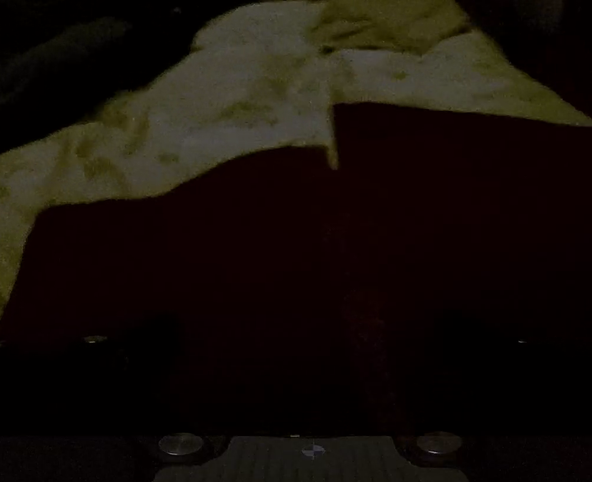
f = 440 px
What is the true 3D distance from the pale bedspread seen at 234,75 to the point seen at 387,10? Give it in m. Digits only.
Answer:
0.292
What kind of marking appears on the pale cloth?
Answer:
Faint, darker blotchy patches
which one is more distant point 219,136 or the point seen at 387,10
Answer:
point seen at 387,10
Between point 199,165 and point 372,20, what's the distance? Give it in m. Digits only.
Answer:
0.443
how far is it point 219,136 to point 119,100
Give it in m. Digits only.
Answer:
0.255
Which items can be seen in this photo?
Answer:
Dark reddish fabric, pale patterned cloth, gripper parts
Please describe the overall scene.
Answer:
The scene is very dimly lit and shows a dark reddish piece of fabric spread over a pale, mottled cloth. Dark areas fill the upper corners, and part of the gripper is visible along the bottom edge.
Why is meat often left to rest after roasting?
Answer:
Resting allows the juices to redistribute, so that less liquid is lost when the meat is carved.
